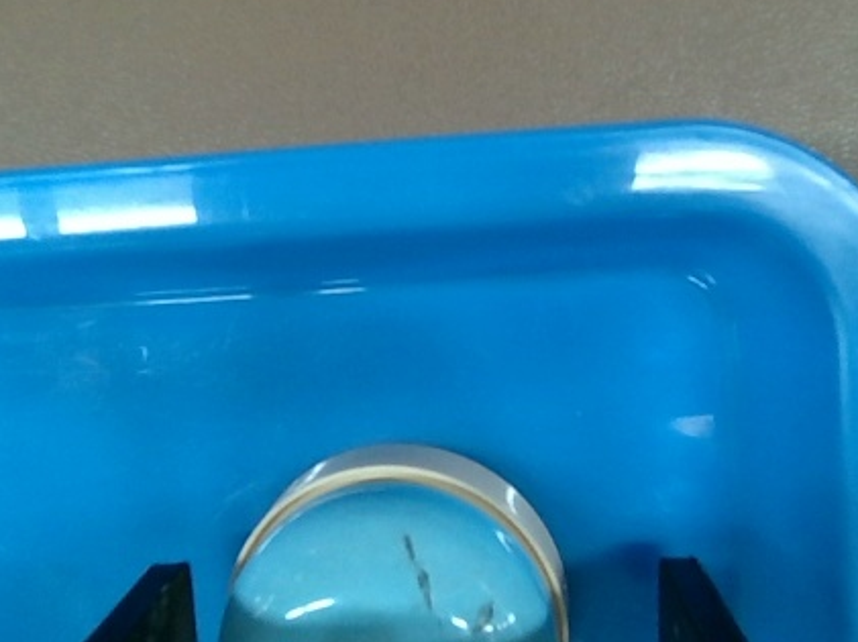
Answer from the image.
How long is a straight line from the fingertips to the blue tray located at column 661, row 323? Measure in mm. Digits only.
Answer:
71
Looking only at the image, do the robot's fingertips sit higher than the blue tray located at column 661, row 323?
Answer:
no
